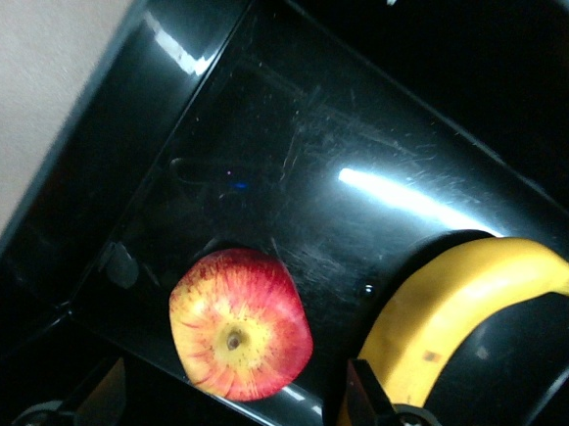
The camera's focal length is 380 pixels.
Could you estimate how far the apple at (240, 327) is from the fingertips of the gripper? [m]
0.024m

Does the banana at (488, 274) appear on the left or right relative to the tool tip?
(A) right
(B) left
(A) right

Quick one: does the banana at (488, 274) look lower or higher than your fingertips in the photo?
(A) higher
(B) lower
(A) higher

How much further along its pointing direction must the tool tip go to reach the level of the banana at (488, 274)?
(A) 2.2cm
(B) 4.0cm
(B) 4.0cm

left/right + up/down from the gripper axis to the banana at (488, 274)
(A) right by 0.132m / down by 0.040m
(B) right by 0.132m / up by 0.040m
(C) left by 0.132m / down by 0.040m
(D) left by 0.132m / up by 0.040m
(B) right by 0.132m / up by 0.040m

